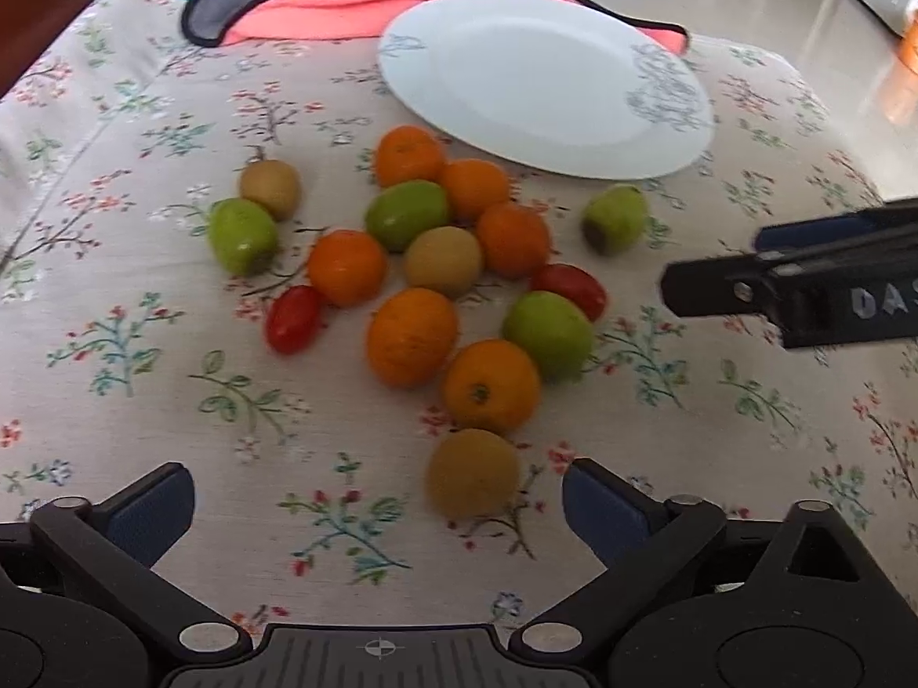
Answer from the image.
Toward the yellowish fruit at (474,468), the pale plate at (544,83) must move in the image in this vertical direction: down.
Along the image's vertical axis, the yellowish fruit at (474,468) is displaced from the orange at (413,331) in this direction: down.
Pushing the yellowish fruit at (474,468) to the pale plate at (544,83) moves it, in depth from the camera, farther
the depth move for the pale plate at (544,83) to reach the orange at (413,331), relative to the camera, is closer
